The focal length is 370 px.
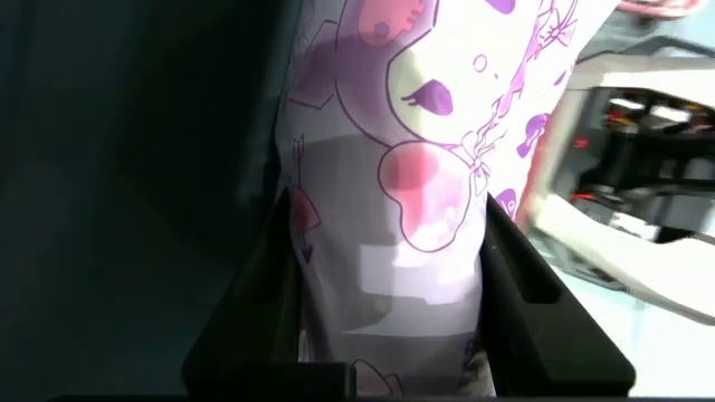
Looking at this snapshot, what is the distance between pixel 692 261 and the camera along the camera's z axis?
77.4 centimetres

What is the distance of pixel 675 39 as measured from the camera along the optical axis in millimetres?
800

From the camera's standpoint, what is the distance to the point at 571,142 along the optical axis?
2.734 ft

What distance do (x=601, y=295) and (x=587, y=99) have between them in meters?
0.450

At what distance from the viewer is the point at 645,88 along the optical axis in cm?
80.1

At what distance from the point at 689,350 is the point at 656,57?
26.15 inches

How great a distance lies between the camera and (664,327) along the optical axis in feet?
2.785

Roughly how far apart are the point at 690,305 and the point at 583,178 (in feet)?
1.081

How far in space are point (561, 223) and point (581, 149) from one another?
0.602ft

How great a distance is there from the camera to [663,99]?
2.640 feet

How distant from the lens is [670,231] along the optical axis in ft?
2.643

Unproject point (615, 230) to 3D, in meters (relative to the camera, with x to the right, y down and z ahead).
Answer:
(0.550, 0.048, 0.791)

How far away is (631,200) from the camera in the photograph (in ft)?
2.621

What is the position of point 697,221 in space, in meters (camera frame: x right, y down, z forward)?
(0.733, 0.028, 0.798)

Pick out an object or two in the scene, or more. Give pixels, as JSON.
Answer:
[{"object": "pack", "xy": [391, 190]}]
